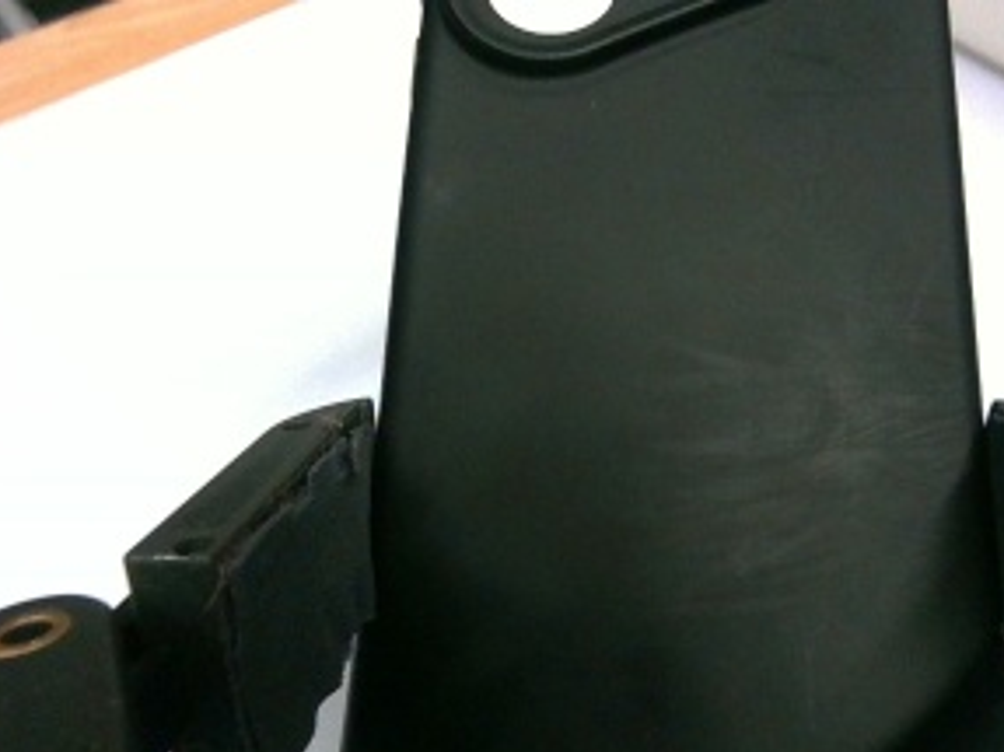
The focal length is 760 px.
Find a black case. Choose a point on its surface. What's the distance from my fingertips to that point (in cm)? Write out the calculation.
Where the fingertips would meet: pixel (670, 470), depth ≈ 11.4 cm
Black case: pixel (683, 655), depth ≈ 9.2 cm
Forward = object depth - fingertip depth = 9.2 - 11.4 = -2.2 cm
Right of the fingertips ≈ 0.0 cm
Down from the fingertips ≈ 2.1 cm
Distance = √(forward² + right² + down²) = √((-2.2)² + 0.0² + 2.1²) = 3.0 cm
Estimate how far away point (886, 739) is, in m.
0.09
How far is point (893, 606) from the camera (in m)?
0.09
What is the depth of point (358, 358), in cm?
22.6
